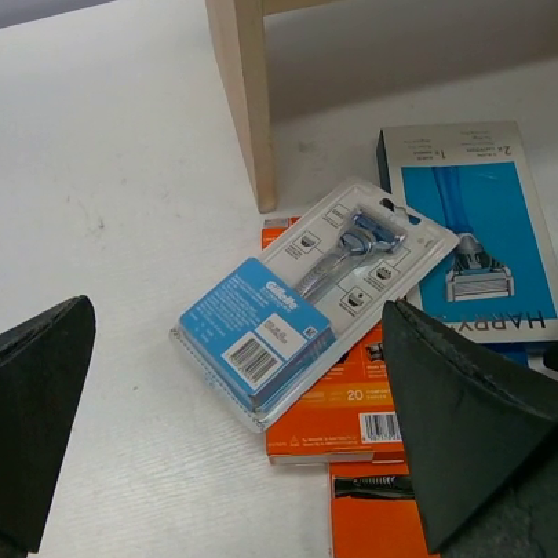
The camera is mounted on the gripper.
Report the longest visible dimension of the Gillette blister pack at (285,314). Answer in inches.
I'd put the Gillette blister pack at (285,314) at 7.4 in.

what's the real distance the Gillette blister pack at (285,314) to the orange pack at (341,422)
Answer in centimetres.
They're about 7.4 cm apart.

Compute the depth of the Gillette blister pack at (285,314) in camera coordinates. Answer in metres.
Around 0.352 m.

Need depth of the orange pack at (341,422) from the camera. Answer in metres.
It's 0.328 m away.

